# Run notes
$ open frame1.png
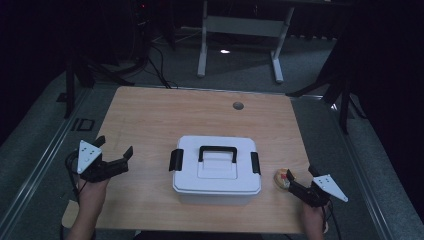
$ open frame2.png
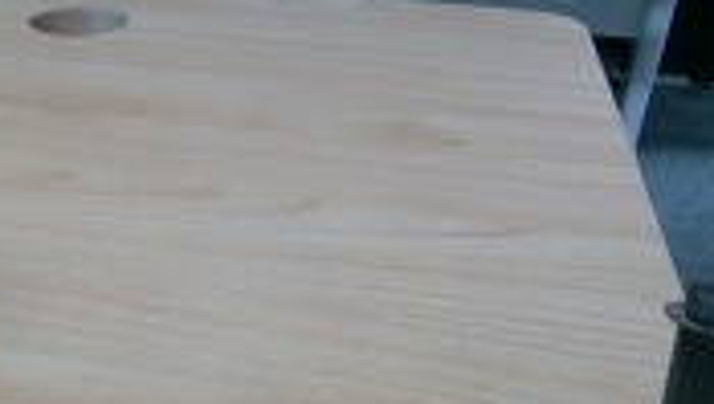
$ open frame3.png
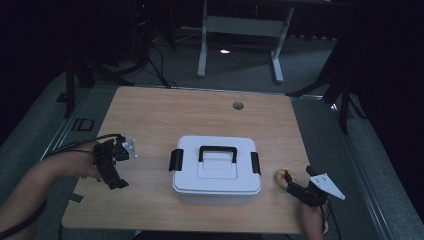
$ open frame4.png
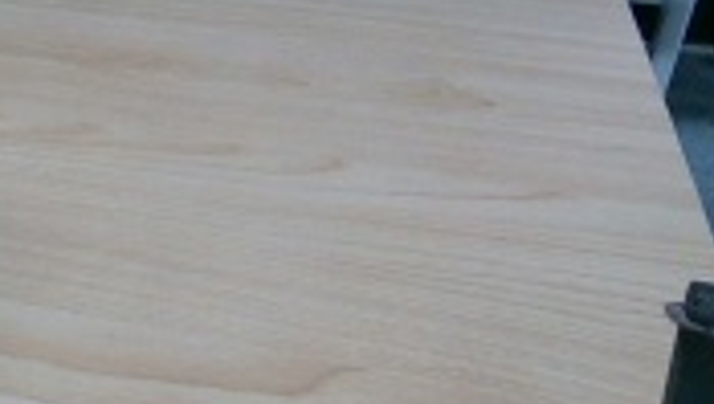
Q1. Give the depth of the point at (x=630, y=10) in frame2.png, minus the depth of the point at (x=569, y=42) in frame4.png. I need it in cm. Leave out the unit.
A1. 122.0

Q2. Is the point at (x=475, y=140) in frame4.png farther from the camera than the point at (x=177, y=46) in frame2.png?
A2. Nope.

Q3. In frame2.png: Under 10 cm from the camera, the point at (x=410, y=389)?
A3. Nope.

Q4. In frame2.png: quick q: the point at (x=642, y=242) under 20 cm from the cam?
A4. Nope.

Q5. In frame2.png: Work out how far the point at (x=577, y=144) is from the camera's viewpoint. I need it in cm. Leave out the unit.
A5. 35.2

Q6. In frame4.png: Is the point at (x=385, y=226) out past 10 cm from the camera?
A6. Yep.

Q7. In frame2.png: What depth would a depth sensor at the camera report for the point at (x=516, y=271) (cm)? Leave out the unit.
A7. 26.5

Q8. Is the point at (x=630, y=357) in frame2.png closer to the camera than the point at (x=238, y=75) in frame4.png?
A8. Yep.

